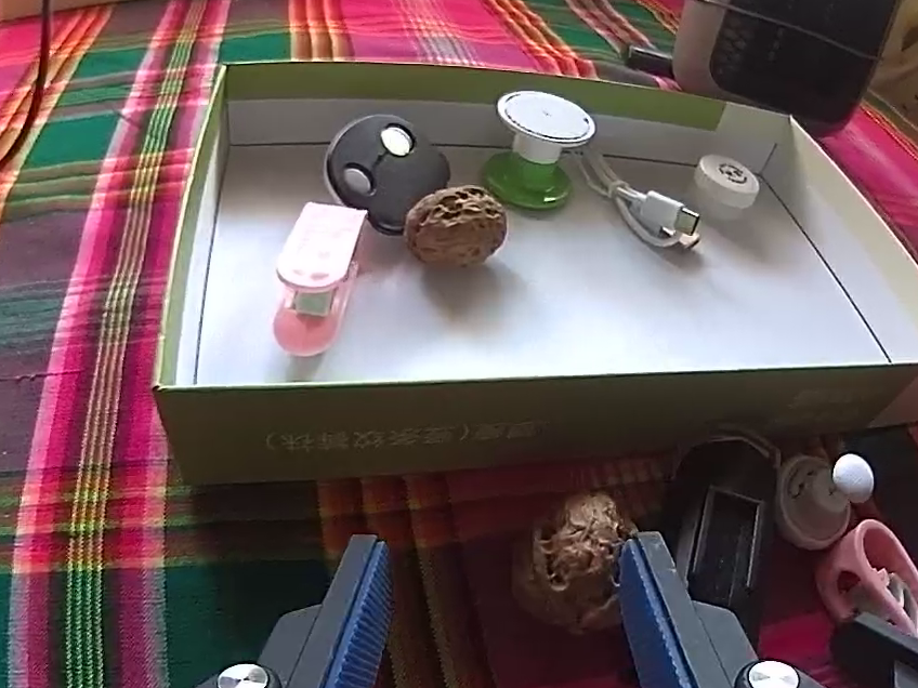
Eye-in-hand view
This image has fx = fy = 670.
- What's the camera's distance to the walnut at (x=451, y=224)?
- That's 183 mm.
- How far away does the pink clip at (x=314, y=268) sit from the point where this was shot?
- Roughly 156 mm.
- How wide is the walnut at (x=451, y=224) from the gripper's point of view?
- Probably around 29 mm.
